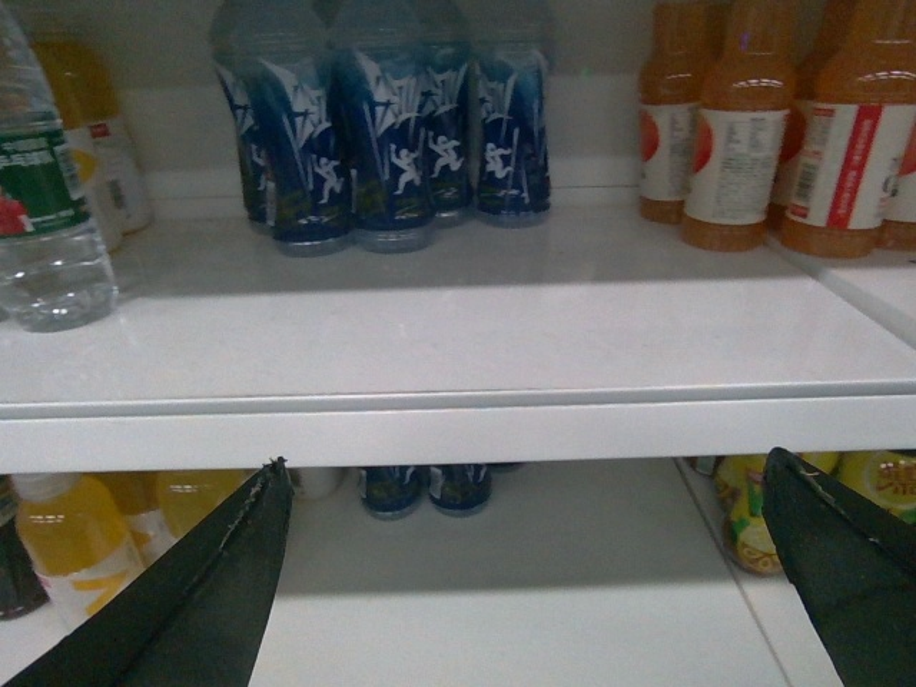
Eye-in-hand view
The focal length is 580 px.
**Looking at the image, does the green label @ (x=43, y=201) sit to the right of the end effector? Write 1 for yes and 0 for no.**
0

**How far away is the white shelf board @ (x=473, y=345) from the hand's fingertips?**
About 24cm

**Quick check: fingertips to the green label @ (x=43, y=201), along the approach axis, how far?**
About 26cm

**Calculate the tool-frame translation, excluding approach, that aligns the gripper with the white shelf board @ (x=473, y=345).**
Left 1cm and down 9cm

